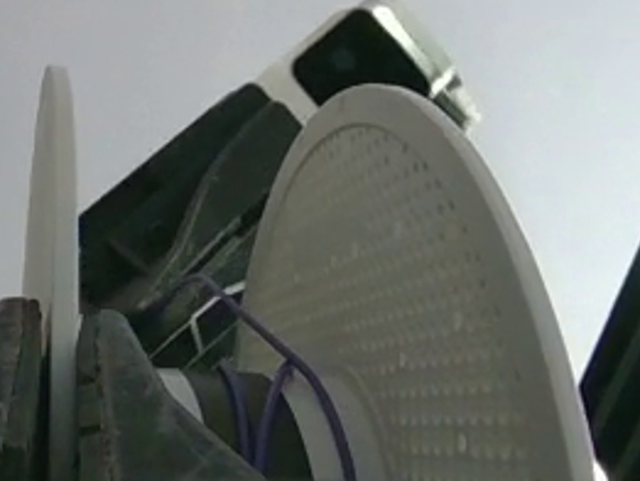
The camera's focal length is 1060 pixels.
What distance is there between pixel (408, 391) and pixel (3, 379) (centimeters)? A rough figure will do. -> About 10 cm.
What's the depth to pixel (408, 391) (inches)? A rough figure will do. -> About 8 in.
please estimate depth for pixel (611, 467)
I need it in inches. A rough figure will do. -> About 134 in.
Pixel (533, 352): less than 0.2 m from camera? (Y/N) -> Y.
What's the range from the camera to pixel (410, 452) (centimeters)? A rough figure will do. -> About 19 cm.
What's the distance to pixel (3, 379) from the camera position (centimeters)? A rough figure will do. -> About 10 cm.
